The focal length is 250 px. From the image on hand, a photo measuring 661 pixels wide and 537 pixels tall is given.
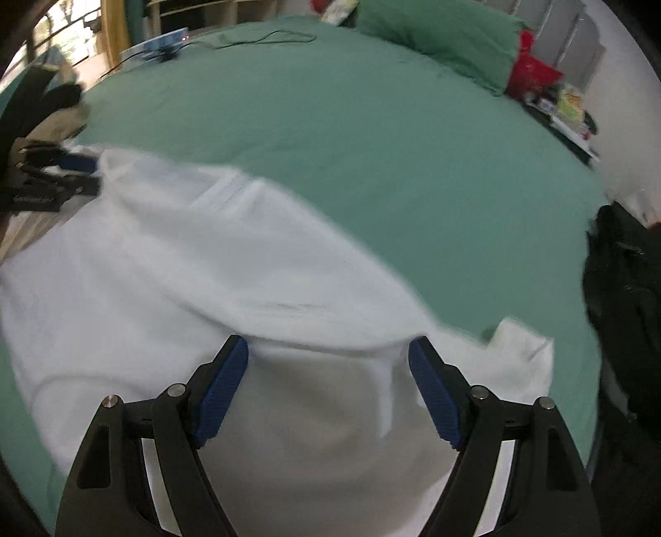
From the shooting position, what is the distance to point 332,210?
0.174 meters

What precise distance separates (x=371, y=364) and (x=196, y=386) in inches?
3.38

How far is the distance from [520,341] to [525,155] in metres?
0.386

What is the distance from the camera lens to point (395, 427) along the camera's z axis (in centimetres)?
11.3

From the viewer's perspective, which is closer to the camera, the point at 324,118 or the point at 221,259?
the point at 221,259

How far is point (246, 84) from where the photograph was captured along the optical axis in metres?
0.260

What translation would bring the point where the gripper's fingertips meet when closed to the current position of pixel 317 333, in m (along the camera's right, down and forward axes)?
(-0.007, -0.007, -0.004)

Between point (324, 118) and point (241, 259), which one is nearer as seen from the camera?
point (241, 259)

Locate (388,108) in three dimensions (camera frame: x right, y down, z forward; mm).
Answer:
(76, -213, 271)

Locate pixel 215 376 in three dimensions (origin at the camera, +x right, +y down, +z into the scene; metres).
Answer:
(-0.041, 0.036, 0.078)

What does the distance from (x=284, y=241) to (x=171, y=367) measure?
0.316 ft

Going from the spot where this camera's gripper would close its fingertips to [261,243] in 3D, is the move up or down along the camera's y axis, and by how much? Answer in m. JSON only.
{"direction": "up", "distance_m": 0.055}

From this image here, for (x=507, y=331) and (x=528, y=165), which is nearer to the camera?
(x=507, y=331)

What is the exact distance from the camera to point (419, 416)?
0.380ft

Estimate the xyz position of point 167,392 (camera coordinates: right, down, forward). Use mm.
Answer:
(-53, 39, 64)

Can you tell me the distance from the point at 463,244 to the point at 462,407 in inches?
5.91

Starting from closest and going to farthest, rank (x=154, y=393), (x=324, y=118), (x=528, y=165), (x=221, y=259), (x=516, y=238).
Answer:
(x=154, y=393)
(x=221, y=259)
(x=516, y=238)
(x=324, y=118)
(x=528, y=165)

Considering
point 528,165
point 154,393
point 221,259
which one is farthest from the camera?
point 528,165

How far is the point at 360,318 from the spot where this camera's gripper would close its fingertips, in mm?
20

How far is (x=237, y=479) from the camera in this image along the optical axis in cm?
8.8

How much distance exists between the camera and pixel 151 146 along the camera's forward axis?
185mm

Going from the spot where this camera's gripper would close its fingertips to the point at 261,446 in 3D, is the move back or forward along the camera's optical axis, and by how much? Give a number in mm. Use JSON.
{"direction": "back", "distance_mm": 29}

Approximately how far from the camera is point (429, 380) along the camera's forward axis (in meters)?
0.088

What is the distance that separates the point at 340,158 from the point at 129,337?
20.5cm

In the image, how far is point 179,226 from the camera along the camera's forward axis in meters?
0.140

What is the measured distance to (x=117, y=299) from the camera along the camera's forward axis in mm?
114

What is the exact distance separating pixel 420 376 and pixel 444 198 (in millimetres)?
164
